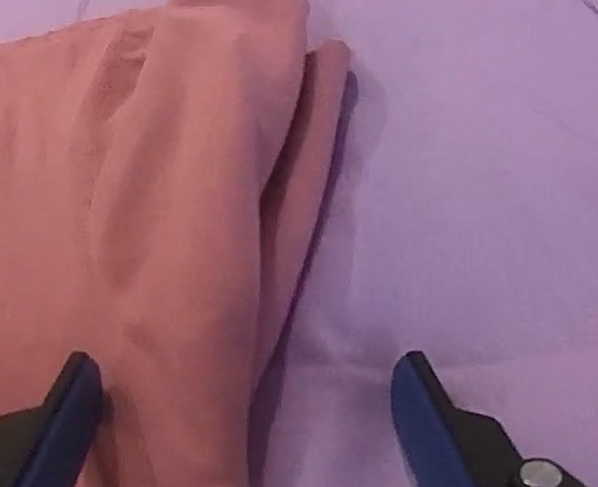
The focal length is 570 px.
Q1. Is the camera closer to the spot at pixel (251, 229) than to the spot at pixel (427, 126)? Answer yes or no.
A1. yes

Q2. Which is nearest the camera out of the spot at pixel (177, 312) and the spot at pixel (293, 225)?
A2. the spot at pixel (177, 312)

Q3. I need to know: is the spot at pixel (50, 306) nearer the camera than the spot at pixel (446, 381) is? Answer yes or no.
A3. no

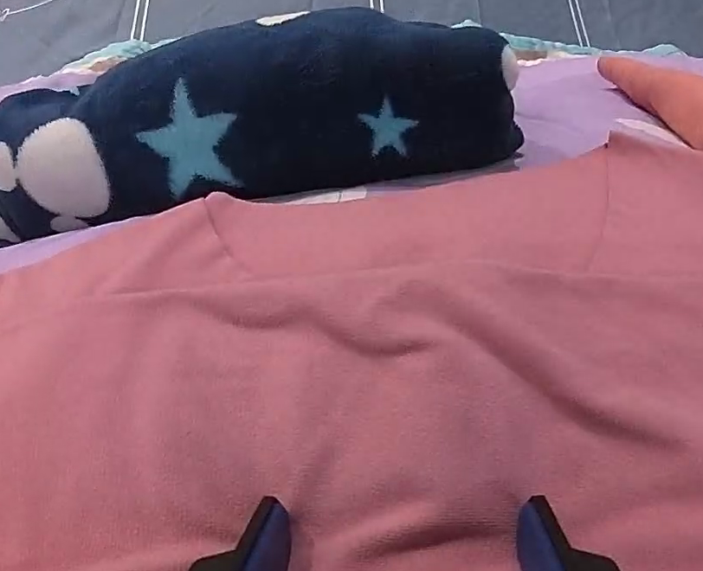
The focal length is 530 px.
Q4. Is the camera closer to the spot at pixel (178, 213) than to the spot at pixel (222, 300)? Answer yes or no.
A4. no

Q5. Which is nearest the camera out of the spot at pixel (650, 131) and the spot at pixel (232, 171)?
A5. the spot at pixel (232, 171)

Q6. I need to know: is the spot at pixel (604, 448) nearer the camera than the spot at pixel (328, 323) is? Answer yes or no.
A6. yes

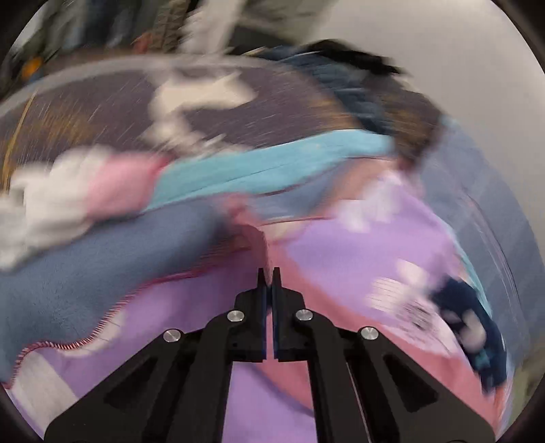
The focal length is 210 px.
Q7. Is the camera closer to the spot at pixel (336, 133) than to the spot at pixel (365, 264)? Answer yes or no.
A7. no

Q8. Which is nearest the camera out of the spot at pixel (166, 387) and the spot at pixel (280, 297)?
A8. the spot at pixel (166, 387)

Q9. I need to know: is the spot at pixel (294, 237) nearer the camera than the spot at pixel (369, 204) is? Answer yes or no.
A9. yes

